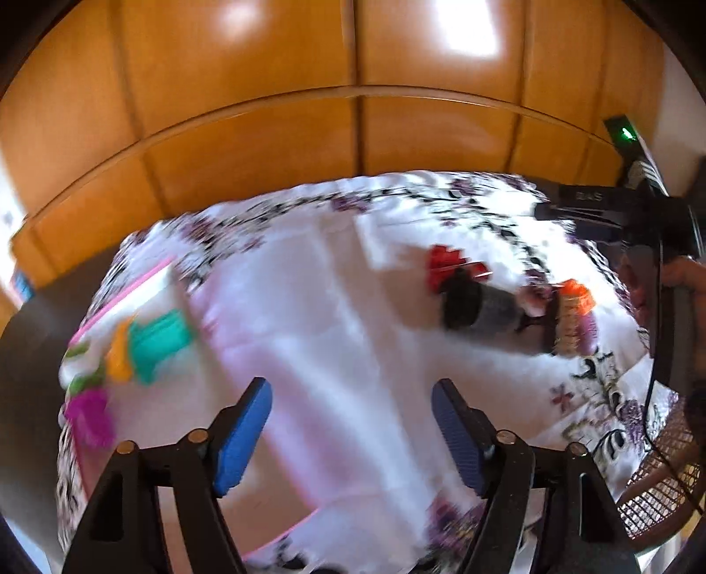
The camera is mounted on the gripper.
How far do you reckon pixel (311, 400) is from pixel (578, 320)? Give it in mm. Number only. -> 247
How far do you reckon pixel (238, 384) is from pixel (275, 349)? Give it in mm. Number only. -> 43
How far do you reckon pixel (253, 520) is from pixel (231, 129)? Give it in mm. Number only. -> 501
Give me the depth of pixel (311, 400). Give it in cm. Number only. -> 19.2
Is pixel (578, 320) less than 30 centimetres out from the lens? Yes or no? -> yes
